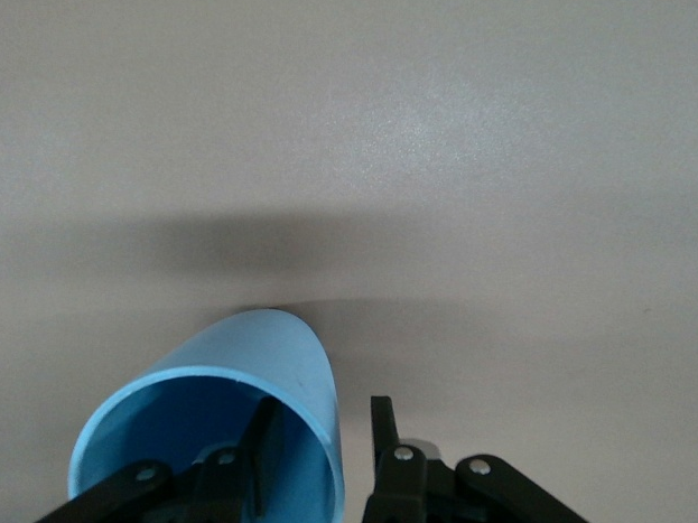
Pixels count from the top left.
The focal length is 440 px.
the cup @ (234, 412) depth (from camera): 216 mm
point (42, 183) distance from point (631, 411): 320 mm
